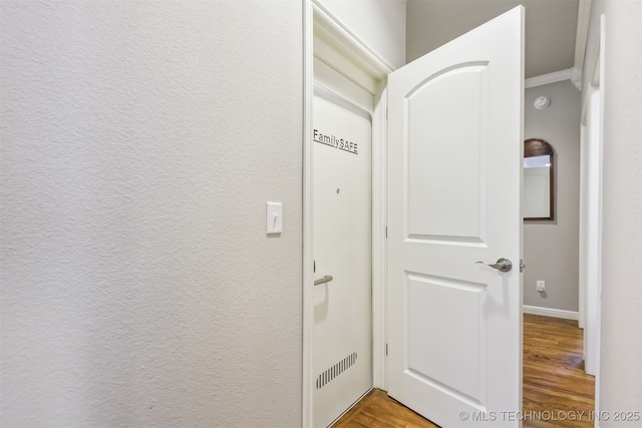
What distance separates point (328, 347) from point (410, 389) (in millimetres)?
552

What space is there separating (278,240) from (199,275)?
312 mm

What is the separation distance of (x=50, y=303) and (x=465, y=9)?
2714 millimetres

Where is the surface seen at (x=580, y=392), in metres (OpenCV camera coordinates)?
(1.63, 1.12, 1.82)

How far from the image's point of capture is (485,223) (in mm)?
1340

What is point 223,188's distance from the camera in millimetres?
875

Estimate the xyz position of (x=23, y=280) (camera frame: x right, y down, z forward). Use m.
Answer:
(-0.56, 0.12, 0.55)

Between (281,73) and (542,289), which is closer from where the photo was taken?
(281,73)

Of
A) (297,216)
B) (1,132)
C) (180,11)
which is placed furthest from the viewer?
(297,216)

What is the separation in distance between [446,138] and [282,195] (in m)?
0.94

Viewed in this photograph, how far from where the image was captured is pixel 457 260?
143 cm

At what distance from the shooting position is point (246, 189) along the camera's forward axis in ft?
3.09

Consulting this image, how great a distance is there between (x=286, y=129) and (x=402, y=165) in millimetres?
845

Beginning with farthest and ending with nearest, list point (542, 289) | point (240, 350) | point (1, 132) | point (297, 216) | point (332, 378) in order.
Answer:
1. point (542, 289)
2. point (332, 378)
3. point (297, 216)
4. point (240, 350)
5. point (1, 132)

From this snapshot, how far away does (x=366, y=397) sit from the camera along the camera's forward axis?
1.76 m

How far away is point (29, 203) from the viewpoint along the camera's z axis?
1.81 ft

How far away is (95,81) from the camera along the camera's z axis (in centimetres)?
63

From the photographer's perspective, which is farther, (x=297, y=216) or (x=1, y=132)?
(x=297, y=216)

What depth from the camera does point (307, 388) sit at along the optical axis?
115 cm

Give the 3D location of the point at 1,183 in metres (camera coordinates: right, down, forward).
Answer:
(-0.57, -0.05, 0.52)

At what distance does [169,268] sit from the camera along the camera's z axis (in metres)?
0.75

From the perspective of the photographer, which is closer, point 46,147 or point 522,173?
point 46,147

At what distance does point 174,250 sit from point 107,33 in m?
0.52
